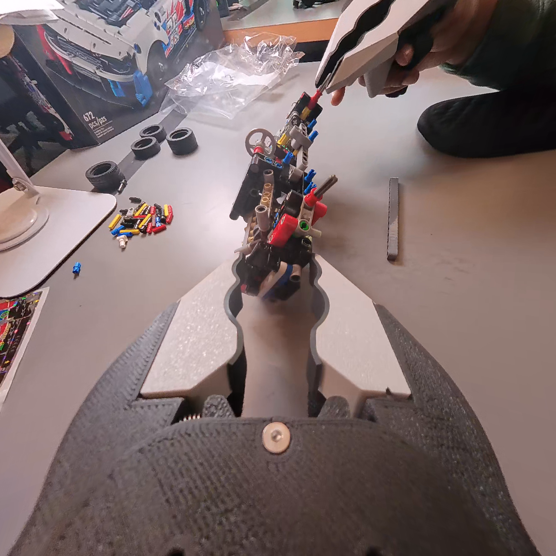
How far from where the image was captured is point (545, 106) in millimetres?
286

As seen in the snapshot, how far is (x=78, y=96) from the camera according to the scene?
38.1 cm

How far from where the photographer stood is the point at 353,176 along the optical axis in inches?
11.50

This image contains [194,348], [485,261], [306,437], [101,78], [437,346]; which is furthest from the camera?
[101,78]

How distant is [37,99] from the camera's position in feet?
1.215

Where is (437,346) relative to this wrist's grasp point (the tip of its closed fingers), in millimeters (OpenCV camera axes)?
(116, 64, 17)

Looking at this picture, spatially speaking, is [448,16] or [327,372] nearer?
[327,372]

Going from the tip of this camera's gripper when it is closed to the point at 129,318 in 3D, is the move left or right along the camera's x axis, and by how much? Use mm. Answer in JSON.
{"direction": "left", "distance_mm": 136}

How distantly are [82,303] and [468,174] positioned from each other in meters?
0.437

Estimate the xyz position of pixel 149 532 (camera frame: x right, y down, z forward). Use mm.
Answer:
(-21, 42, 38)

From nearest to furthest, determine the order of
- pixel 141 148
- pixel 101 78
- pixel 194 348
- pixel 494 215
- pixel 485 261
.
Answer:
1. pixel 194 348
2. pixel 485 261
3. pixel 494 215
4. pixel 141 148
5. pixel 101 78

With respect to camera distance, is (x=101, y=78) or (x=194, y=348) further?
(x=101, y=78)

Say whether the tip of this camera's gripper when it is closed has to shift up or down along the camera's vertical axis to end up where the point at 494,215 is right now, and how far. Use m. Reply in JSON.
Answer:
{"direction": "up", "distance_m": 0.047}

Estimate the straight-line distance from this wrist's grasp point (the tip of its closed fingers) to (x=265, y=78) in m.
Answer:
0.460

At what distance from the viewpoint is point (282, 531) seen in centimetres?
3.9

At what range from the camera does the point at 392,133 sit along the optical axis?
13.23 inches

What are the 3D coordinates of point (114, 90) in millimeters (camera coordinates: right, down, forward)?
(-290, -333, 414)

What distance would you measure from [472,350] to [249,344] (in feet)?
0.532

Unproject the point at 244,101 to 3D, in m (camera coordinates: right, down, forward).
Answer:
(-0.061, -0.324, 0.429)

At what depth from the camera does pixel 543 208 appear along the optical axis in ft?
0.746

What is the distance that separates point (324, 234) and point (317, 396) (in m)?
0.153

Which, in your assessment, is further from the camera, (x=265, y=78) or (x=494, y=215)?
(x=265, y=78)

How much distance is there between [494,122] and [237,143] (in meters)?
0.340

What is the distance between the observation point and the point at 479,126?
0.927ft

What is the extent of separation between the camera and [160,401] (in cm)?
6.1

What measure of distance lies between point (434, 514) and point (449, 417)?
2.4 centimetres

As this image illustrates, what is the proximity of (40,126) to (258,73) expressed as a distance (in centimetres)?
268.2
